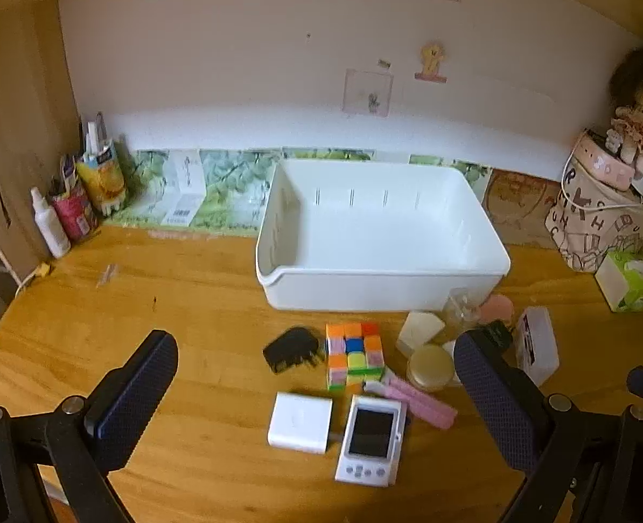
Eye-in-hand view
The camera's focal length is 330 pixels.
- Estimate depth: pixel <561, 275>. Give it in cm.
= 43.4
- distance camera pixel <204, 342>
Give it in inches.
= 14.6
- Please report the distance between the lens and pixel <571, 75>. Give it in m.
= 0.360
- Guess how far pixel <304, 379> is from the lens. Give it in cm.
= 34.2
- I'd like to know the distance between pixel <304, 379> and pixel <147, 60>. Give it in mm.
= 535
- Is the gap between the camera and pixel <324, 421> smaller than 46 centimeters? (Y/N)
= Y
